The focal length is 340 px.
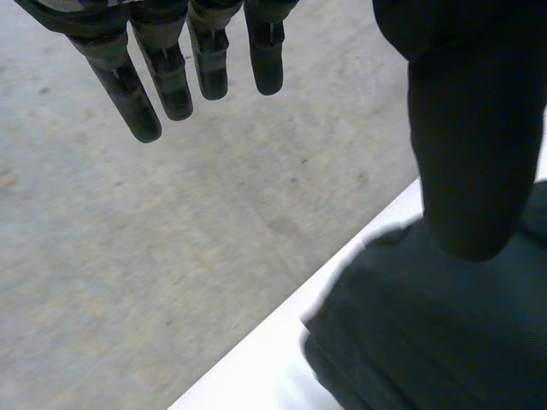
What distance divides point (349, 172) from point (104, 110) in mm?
432

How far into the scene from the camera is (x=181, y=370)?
0.52m

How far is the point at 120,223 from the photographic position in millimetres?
513

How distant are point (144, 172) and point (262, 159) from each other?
19.7 cm

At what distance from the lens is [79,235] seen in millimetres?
494

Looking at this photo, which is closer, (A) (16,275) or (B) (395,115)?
(A) (16,275)

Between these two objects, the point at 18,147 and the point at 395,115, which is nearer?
the point at 18,147

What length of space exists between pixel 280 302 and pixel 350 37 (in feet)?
1.73

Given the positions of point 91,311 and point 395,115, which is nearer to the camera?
point 91,311

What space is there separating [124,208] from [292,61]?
0.39 meters

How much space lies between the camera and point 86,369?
485mm

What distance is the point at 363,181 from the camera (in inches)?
25.42

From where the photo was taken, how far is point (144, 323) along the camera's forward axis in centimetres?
51.3

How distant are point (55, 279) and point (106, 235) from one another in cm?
9.1

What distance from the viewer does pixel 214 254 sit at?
55.2 centimetres

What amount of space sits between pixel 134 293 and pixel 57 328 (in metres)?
0.11

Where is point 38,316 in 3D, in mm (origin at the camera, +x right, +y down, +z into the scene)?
(-335, 154, 472)

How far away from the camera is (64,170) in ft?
1.62

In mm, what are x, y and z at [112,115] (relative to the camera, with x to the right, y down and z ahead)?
(-252, -143, 518)

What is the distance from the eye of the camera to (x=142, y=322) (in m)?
0.51

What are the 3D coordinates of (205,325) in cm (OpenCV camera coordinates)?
(-11.1, 19.1, 54.0)
